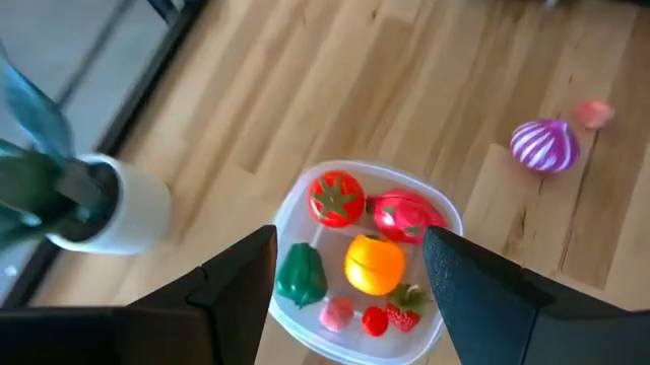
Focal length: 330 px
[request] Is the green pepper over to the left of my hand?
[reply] yep
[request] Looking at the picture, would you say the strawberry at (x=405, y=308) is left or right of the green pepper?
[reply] right
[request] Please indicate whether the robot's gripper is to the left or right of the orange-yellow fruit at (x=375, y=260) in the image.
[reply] left
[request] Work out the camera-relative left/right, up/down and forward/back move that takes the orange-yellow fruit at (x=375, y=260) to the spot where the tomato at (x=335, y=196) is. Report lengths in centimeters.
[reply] left 3.2 centimeters; up 5.2 centimeters; forward 2.0 centimeters
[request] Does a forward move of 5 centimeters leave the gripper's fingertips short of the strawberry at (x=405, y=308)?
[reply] yep
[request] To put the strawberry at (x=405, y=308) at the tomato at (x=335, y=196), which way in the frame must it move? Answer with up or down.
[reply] up
